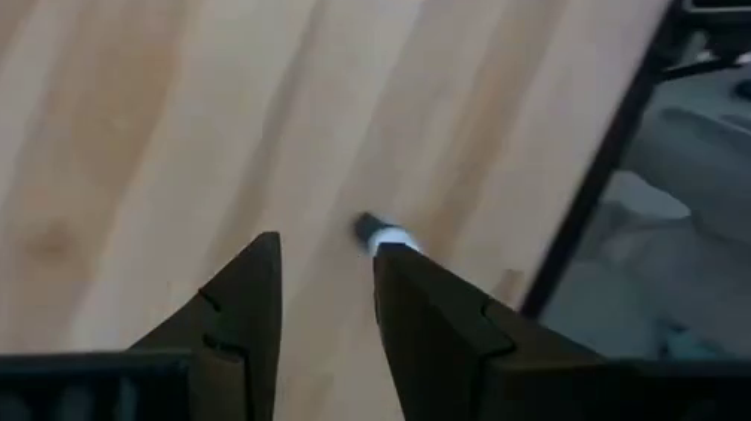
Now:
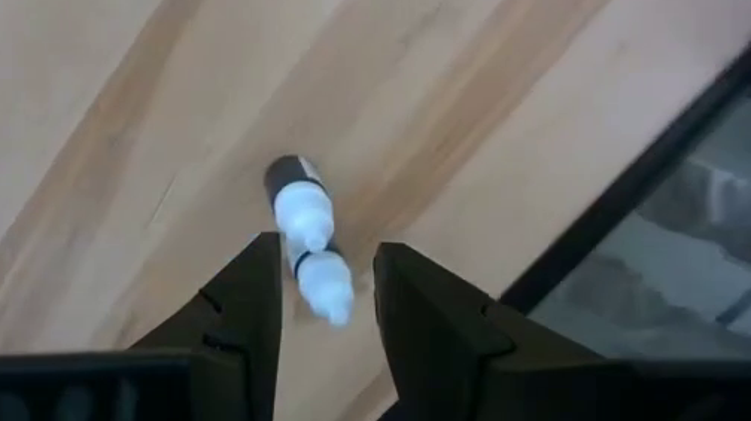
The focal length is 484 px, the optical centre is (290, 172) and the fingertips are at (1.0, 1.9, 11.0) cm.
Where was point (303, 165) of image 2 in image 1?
[376, 217]
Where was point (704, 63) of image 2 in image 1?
[622, 71]
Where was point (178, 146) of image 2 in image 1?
[289, 228]
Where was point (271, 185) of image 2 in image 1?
[360, 237]
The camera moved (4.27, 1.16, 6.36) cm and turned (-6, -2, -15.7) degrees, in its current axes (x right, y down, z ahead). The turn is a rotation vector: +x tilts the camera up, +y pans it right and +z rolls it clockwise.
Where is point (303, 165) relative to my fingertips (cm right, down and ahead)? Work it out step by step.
Match in image 1: (376, 217)
Lens distortion: small
Without the rotation = (376, 217) rotated by (6, 2, 15.7) degrees = (384, 191)
Shift in x = 384 − 303 = 81 px
Pixels from centre = 384 − 290 = 94 px
Depth = (focal length × move right − pixels from centre × move ahead) / shift = (484 × 4.27 − 94 × 6.36) / 81 = (2066.68 − 597.84) / 81 = 1468.84 / 81 = 18.1 cm
Right of the camera = (x − centre x) × depth / focal length = (303 − 290) × 18.1 / 484 = 0.5 cm
Down from the camera = (y − centre y) × depth / focal length = (165 − 172) × 18.1 / 484 = -0.3 cm
Offset = (right, down, depth) − fingertips = (0.5, -0.3, 18.1) − (1.0, 1.9, 11.0) = (-0.5, -2.2, 7.1) cm
Would the fingertips close on that exact spot? no
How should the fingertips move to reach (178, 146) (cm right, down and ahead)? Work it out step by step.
Match in image 1: (289, 228)
Lens distortion: small
Without the rotation = (289, 228) rotated by (6, 2, 15.7) degrees = (298, 178)
Shift in x = 298 − 178 = 120 px
Pixels from centre = 298 − 290 = 8 px
Depth = (focal length × move right − pixels from centre × move ahead) / shift = (484 × 4.27 − 8 × 6.36) / 120 = (2066.68 − 50.88) / 120 = 2015.8 / 120 = 16.8 cm
Right of the camera = (x − centre x) × depth / focal length = (178 − 290) × 16.8 / 484 = -3.9 cm
Down from the camera = (y − centre y) × depth / focal length = (146 − 172) × 16.8 / 484 = -0.9 cm
Offset = (right, down, depth) − fingertips = (-3.9, -0.9, 16.8) − (1.0, 1.9, 11.0) = (-4.9, -2.8, 5.8) cm
Would the fingertips close on that exact spot? no
